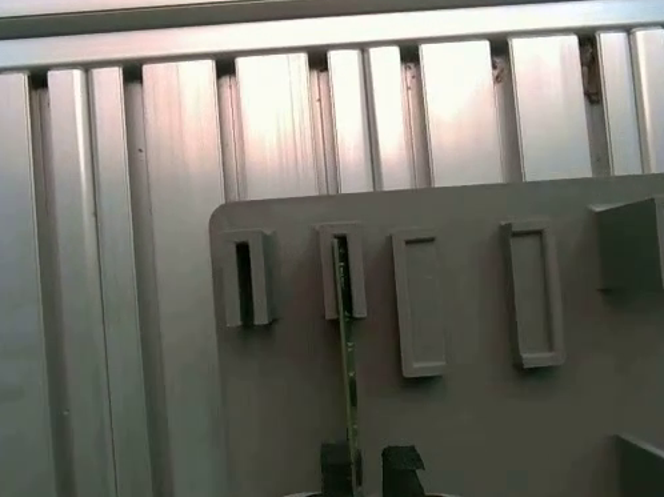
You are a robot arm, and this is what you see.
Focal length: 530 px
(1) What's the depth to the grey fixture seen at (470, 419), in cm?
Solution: 21.4 cm
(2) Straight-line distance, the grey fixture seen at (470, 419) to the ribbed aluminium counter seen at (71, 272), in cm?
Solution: 17.7 cm
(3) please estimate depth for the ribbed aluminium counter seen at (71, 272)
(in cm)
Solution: 22.2 cm
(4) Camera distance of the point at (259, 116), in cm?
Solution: 22.8 cm
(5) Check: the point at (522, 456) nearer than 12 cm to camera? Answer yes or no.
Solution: no
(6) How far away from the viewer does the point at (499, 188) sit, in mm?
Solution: 221 mm
